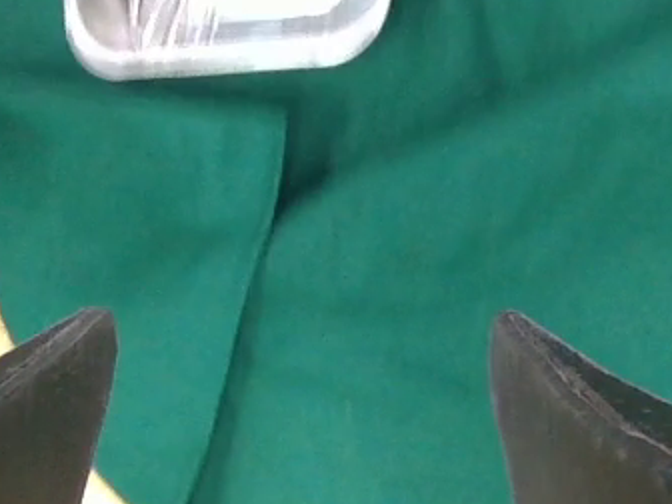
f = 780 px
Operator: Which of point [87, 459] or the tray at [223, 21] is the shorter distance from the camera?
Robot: Looks like point [87, 459].
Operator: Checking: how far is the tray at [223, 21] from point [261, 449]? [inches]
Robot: roughly 8.4 in
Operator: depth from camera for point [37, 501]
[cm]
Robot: Roughly 11.4 cm.
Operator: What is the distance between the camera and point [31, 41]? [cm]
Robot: About 41.3 cm from the camera.
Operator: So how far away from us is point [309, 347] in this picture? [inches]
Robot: I'd say 15.2 in.
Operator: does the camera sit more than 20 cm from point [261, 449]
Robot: Yes
